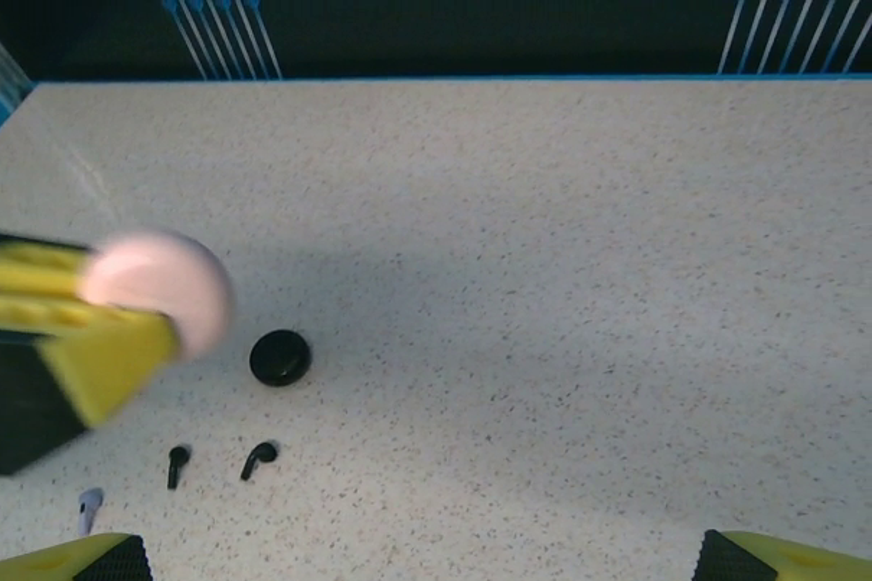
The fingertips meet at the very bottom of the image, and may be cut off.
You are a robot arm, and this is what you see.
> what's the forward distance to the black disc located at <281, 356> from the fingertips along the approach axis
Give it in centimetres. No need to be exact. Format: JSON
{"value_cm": 33}
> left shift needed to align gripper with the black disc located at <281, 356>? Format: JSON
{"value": true}
